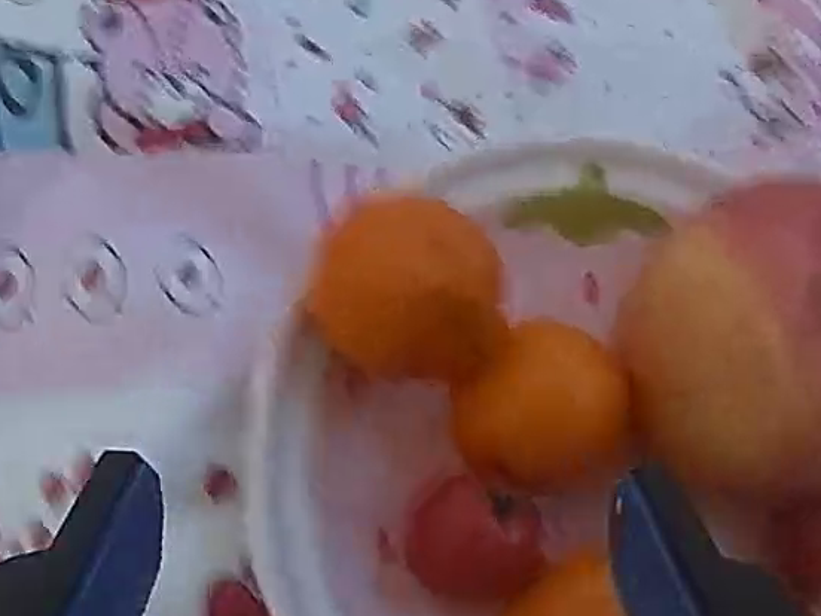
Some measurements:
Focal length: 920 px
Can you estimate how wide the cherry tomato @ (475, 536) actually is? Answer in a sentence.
Edge to edge, the cherry tomato @ (475, 536) spans 3.3 cm.

